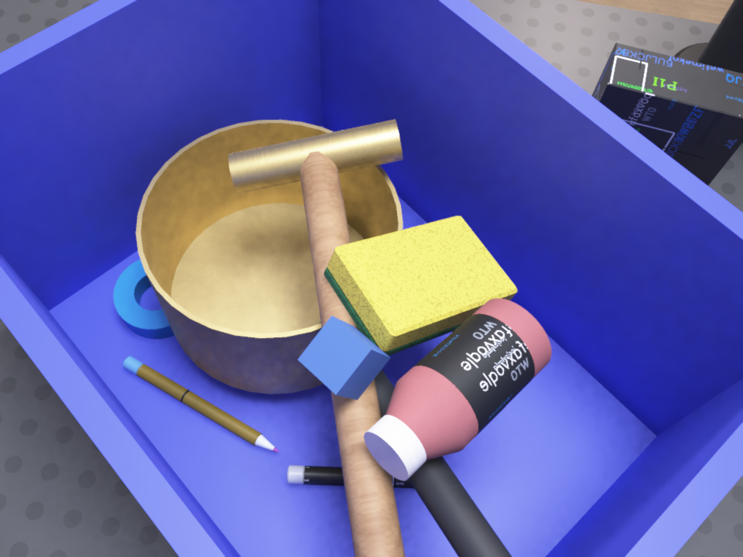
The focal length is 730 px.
Question: Find the distance between the bottle at x=459, y=387 and the camera. (in centimeters)
Answer: 35.5 cm

Question: Does the camera see the block at x=344, y=359 at a greater distance than the pot at x=269, y=285? Return a boolean.
Answer: false

Question: What's the distance to the pen at x=197, y=403 from the camera position? (in centimeters)
Answer: 52.1 cm

Question: depth from camera for point x=35, y=358
(in centimeters)
Answer: 31.5 cm

Question: Depth of point x=63, y=35 from the viewer? (in centimeters)
Answer: 39.9 cm

